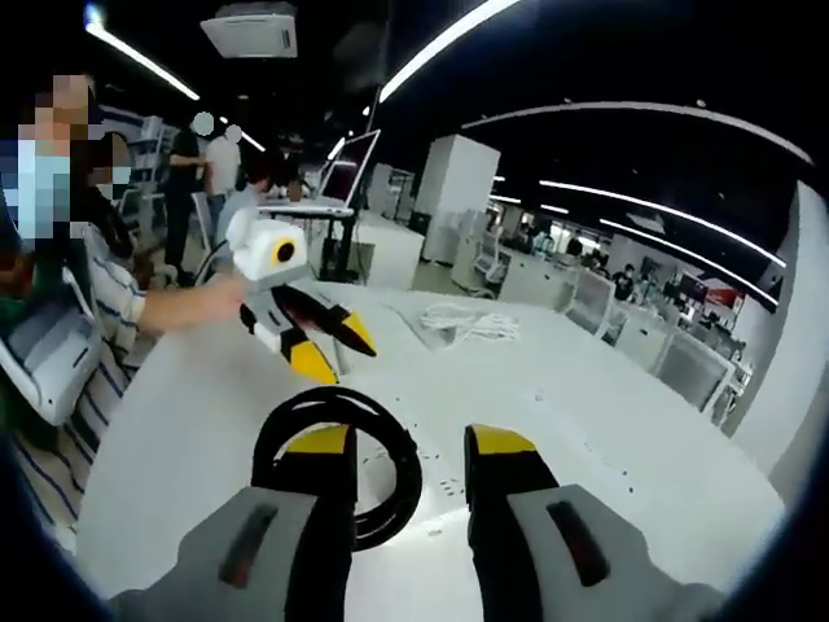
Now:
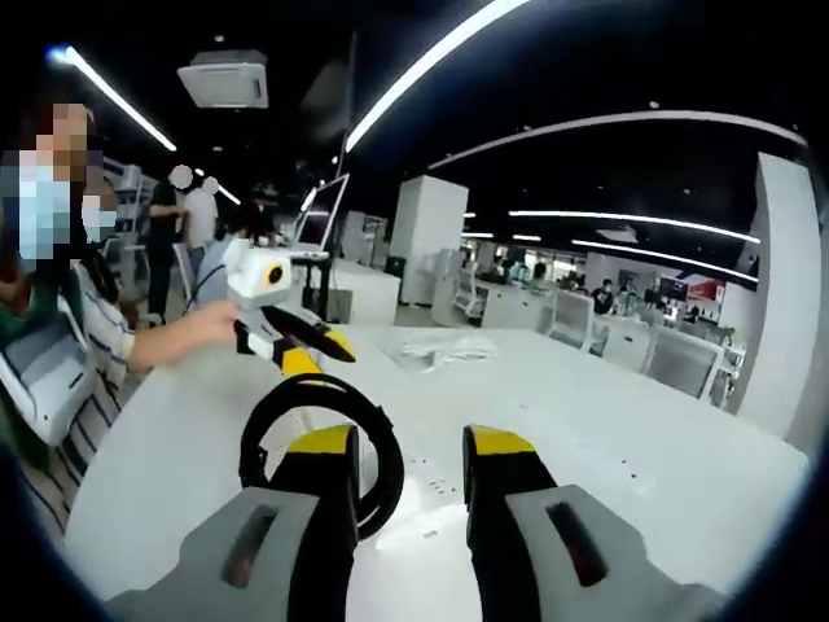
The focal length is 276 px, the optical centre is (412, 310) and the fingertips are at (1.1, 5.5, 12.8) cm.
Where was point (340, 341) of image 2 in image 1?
[358, 330]
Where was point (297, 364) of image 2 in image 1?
[307, 362]
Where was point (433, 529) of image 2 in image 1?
[438, 528]
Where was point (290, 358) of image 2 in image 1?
[299, 354]
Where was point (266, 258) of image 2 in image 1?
[275, 233]
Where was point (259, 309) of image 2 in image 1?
[268, 290]
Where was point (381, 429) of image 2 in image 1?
[398, 440]
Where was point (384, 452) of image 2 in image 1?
[402, 464]
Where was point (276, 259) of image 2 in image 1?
[287, 234]
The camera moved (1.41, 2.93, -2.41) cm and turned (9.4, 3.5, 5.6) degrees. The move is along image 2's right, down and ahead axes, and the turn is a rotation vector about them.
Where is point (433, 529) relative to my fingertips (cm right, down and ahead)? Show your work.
Match in image 1: (438, 528)
Lens distortion: too large to triangulate
Depth by eye ≈ 17.7 cm
Right of the camera ≈ 1.8 cm
Down from the camera ≈ 18.4 cm
From the fingertips = (right, down, depth) - fingertips = (1.8, 18.4, 17.7) - (1.1, 5.5, 12.8) = (0.7, 12.9, 4.9) cm
Between the fingers? no
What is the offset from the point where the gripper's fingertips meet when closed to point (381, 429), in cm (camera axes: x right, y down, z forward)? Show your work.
Match in image 1: (398, 440)
Lens distortion: too large to triangulate
Depth by eye ≈ 13.7 cm
Right of the camera ≈ -1.6 cm
Down from the camera ≈ 6.4 cm
From the fingertips = (right, down, depth) - fingertips = (-1.6, 6.4, 13.7) - (1.1, 5.5, 12.8) = (-2.7, 0.9, 0.9) cm
Between the fingers? maybe
